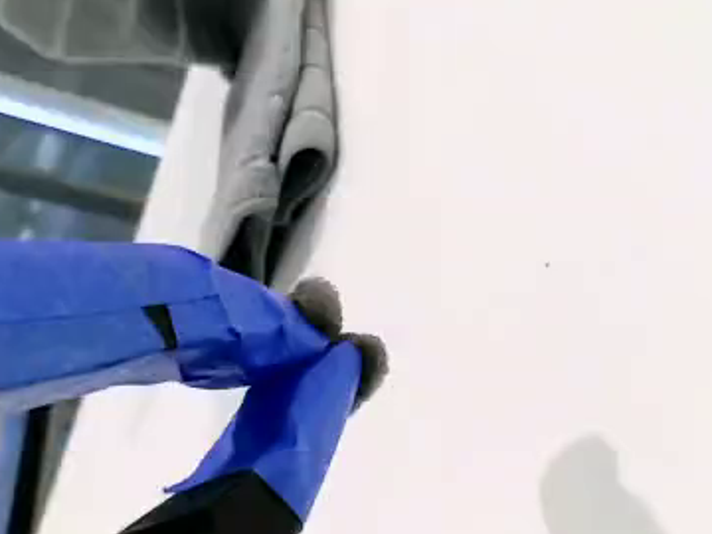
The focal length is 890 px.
The real-world distance between the spot at pixel 703,269 and the spot at pixel 525,137 is approximately 2.8 in.
Along the camera's viewing axis, the spot at pixel 123,107 is 108.2 in out.
Along the camera's viewing axis, the spot at pixel 544,10 is 8.1 in out.
For the spot at pixel 703,269 versus the spot at pixel 406,208, closer to the camera is the spot at pixel 703,269.
Checking the spot at pixel 113,131 against the spot at pixel 481,339, the farther from the camera turns out to be the spot at pixel 113,131.
